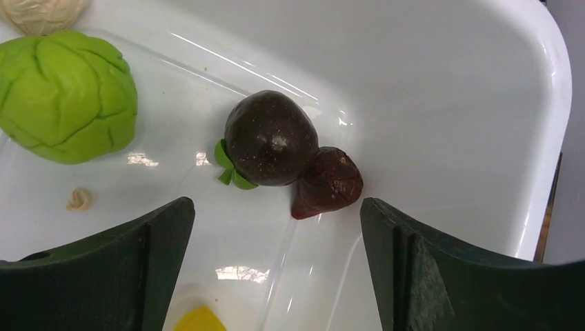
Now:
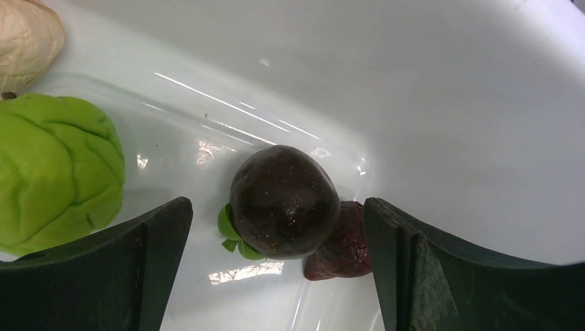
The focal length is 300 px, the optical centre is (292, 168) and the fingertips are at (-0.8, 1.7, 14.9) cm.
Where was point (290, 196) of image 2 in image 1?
[273, 123]
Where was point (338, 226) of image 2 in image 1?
[318, 163]
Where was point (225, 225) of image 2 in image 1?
[221, 156]
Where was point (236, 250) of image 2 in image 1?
[231, 182]
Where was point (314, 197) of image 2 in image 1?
[293, 125]
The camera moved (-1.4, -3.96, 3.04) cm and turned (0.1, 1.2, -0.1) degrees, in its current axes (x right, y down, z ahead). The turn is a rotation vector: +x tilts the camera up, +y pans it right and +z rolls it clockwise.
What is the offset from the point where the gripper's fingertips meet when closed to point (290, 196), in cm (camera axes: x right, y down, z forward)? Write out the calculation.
Same point in image 1: (273, 123)
Lens distortion: small
Corrected for the turn = (273, 123) rotated by (-0.1, -1.2, 0.1) degrees = (267, 123)
Parallax in y = 123 - 196 = -73 px
Pixels from centre = 123 - 168 = -45 px
Depth = (focal length * move down - pixels from centre * move ahead) / parallax = (300 * (-3.96) - (-45) * 3.04) / (-73) = (-1188 - (-136.8)) / (-73) = -1051.2 / (-73) = 14.4 cm
Right of the camera = (x - centre x) * depth / focal length = (290 - 292) * 14.4 / 300 = -0.1 cm
Down from the camera = (y - centre y) * depth / focal length = (196 - 168) * 14.4 / 300 = 1.3 cm
From the fingertips = (right, down, depth) - fingertips = (-0.1, 1.3, 14.4) - (-0.8, 1.7, 14.9) = (0.7, -0.4, -0.5) cm
Between the fingers? yes
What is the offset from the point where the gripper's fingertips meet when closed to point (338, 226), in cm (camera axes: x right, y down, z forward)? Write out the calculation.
Same point in image 1: (318, 163)
Lens distortion: small
Corrected for the turn = (318, 163) rotated by (-0.1, -1.2, 0.1) degrees = (312, 164)
Parallax in y = 164 - 226 = -62 px
Pixels from centre = 164 - 168 = -4 px
Depth = (focal length * move down - pixels from centre * move ahead) / parallax = (300 * (-3.96) - (-4) * 3.04) / (-62) = (-1188 - (-12.16)) / (-62) = -1175.84 / (-62) = 19.0 cm
Right of the camera = (x - centre x) * depth / focal length = (338 - 292) * 19.0 / 300 = 2.9 cm
Down from the camera = (y - centre y) * depth / focal length = (226 - 168) * 19.0 / 300 = 3.7 cm
From the fingertips = (right, down, depth) - fingertips = (2.9, 3.7, 19.0) - (-0.8, 1.7, 14.9) = (3.7, 2.0, 4.1) cm
Between the fingers? no
